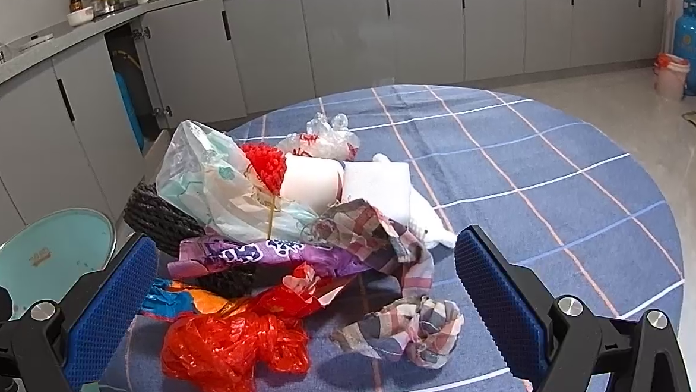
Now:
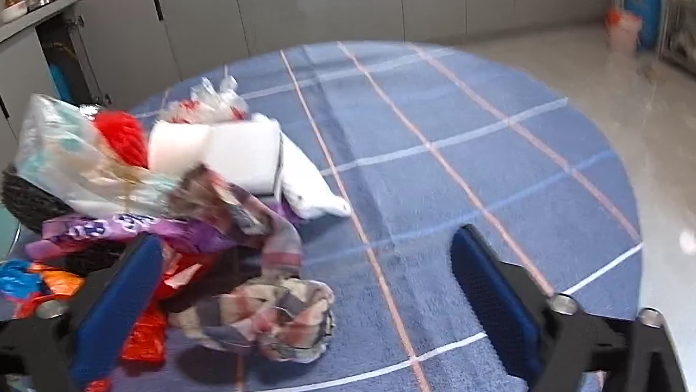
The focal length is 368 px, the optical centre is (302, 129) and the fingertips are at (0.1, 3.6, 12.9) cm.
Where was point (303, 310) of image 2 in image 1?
[446, 324]
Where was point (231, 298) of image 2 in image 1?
[387, 315]
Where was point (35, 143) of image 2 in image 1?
[181, 167]
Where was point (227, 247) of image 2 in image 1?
[359, 271]
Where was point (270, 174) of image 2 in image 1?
[406, 210]
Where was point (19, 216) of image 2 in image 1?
[146, 233]
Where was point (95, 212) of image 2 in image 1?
[239, 236]
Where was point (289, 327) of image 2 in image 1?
[434, 338]
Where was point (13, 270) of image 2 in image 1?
[155, 287]
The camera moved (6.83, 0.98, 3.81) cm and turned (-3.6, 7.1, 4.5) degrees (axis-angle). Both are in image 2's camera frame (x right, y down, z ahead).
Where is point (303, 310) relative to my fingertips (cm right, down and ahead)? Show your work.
Same point in image 1: (446, 324)
Lens distortion: too large to triangulate
Depth by eye ≈ 16.1 cm
Right of the camera ≈ 0.0 cm
Down from the camera ≈ 8.7 cm
Offset = (right, down, depth) − fingertips = (0.0, 8.7, 16.1) − (0.1, 3.6, 12.9) = (-0.1, 5.1, 3.2) cm
Between the fingers? no
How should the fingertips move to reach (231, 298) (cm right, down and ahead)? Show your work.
Same point in image 1: (387, 315)
Lens distortion: too large to triangulate
Depth by eye ≈ 16.7 cm
Right of the camera ≈ -3.5 cm
Down from the camera ≈ 8.4 cm
Offset = (right, down, depth) − fingertips = (-3.5, 8.4, 16.7) − (0.1, 3.6, 12.9) = (-3.6, 4.8, 3.8) cm
Between the fingers? no
